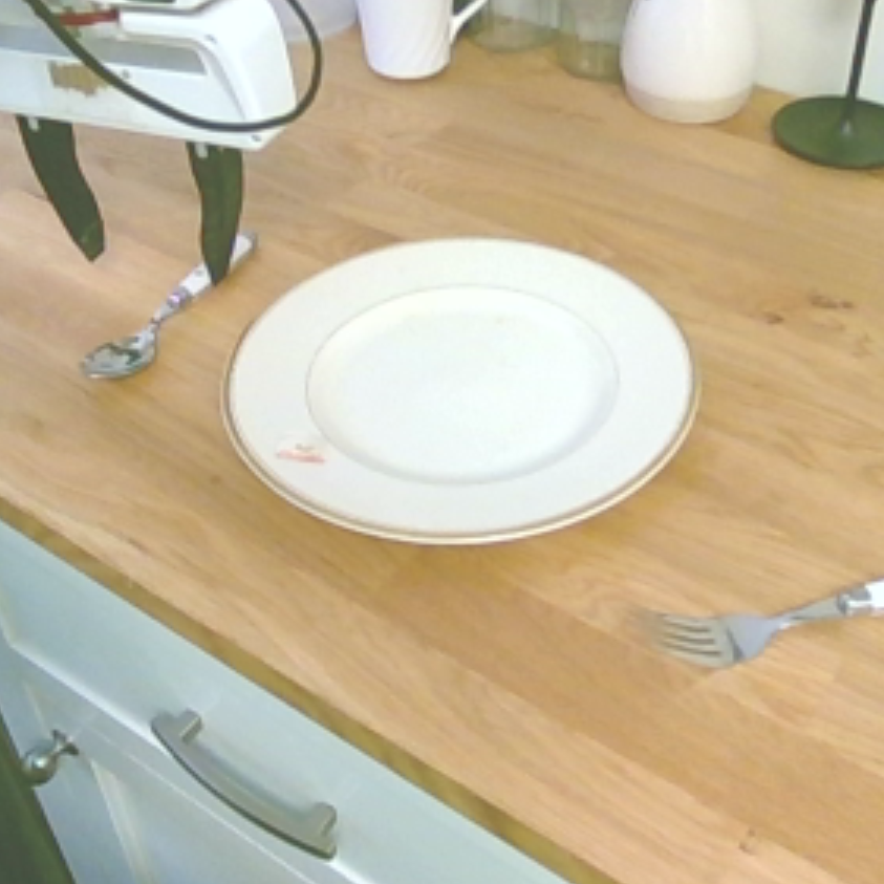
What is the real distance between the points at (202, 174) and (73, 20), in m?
0.100
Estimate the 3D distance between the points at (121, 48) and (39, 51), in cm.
5.2
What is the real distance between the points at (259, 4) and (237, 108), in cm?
5.2
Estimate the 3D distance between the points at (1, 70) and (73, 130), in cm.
5.0
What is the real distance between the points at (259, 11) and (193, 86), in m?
0.051
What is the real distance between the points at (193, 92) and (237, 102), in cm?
2.7
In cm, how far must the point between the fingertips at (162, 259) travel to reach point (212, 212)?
7.1
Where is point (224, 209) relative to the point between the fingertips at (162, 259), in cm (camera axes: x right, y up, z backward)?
4.8, 2.4, 4.6
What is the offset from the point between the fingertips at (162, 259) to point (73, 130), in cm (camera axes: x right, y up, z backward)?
-4.0, 7.0, 3.2
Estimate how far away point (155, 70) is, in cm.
62.4
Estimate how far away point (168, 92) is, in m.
0.629
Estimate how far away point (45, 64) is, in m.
0.648
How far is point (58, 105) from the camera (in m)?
0.661
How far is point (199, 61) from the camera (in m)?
0.613
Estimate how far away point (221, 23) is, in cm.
58.9
